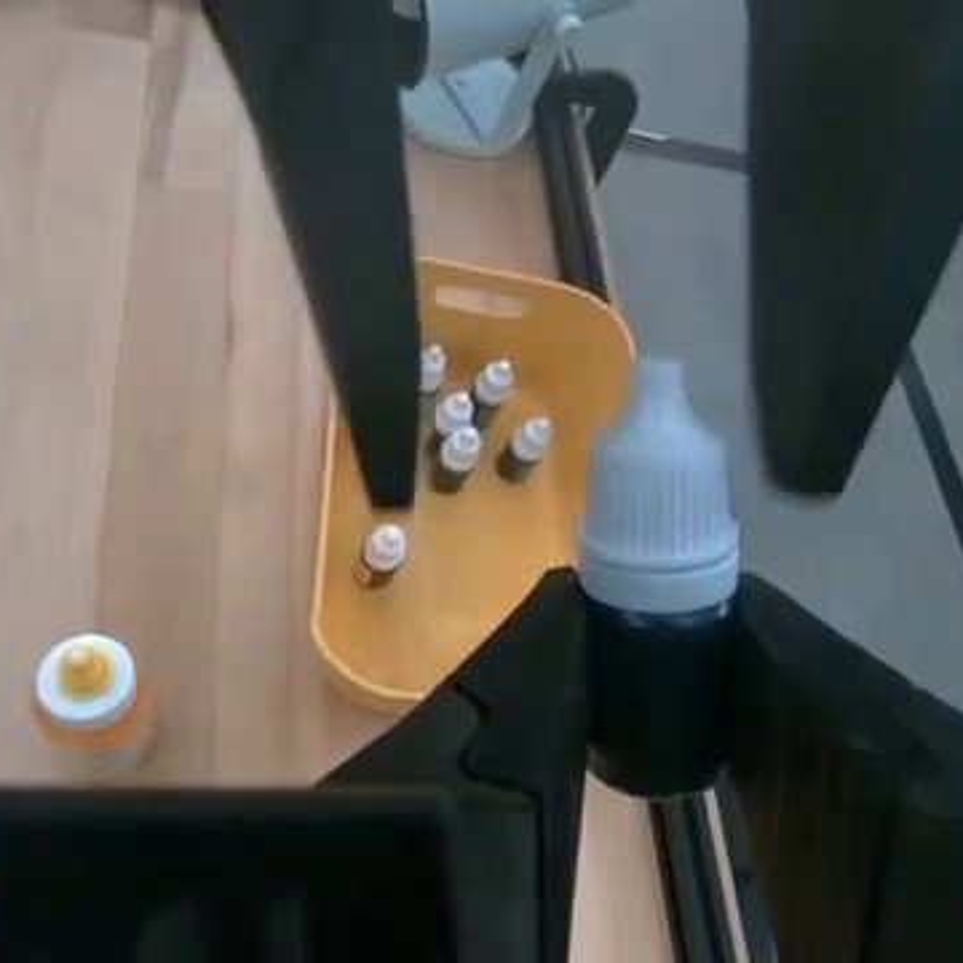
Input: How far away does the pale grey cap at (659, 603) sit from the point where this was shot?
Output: Estimated at 3.7 in.
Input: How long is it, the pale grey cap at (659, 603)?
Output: close to 1.1 in
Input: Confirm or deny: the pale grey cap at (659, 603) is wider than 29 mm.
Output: no
